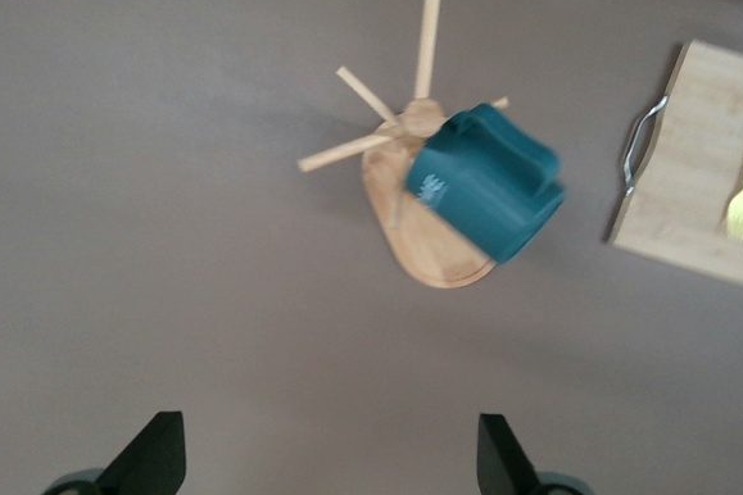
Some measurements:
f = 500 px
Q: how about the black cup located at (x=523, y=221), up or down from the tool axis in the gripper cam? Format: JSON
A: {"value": null}
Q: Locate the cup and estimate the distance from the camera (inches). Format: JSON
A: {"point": [486, 187], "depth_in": 13}
